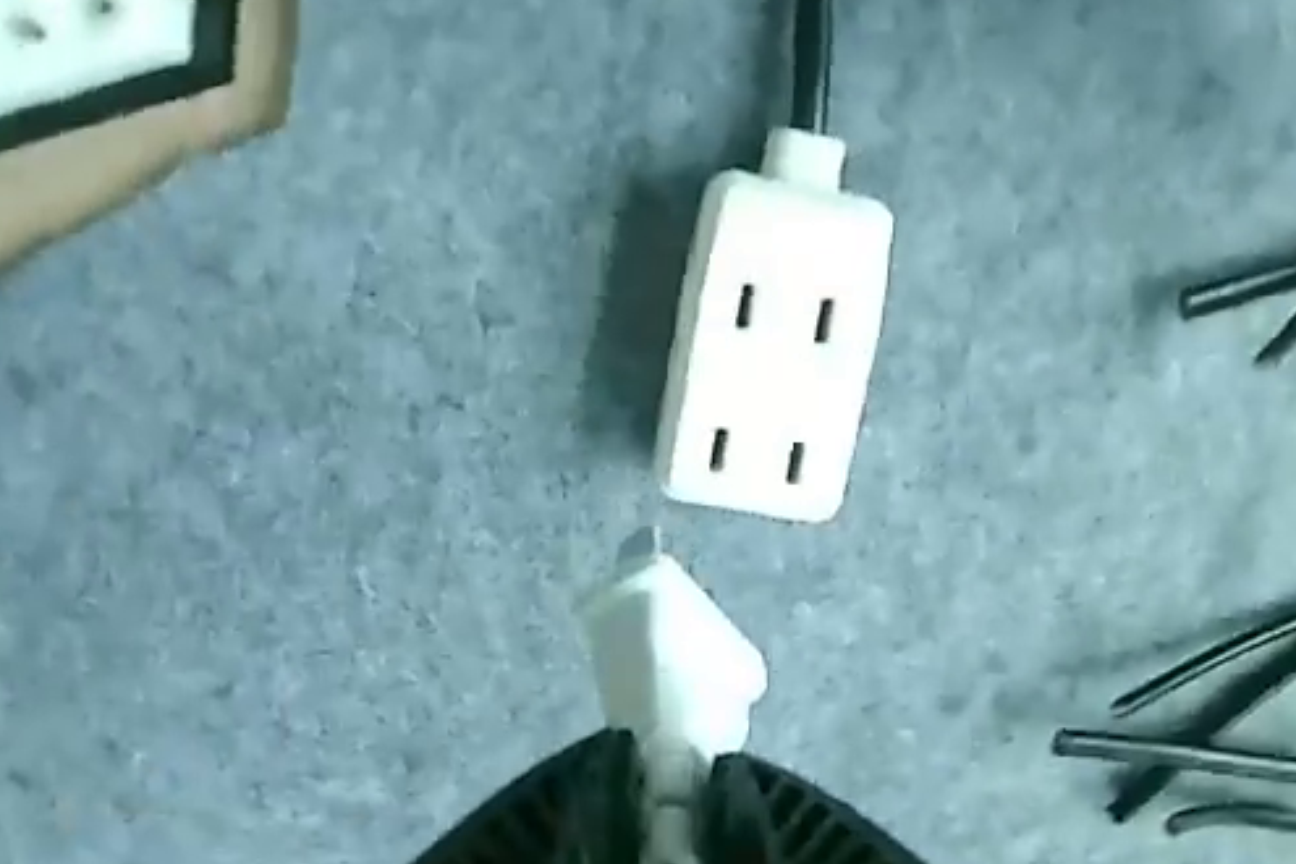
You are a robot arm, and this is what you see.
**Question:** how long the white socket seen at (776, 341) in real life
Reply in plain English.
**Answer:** Best guess, 56 millimeters.

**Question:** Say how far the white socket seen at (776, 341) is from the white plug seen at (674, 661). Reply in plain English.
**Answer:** approx 57 millimeters

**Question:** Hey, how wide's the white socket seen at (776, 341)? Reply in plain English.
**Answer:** Just about 30 millimeters.

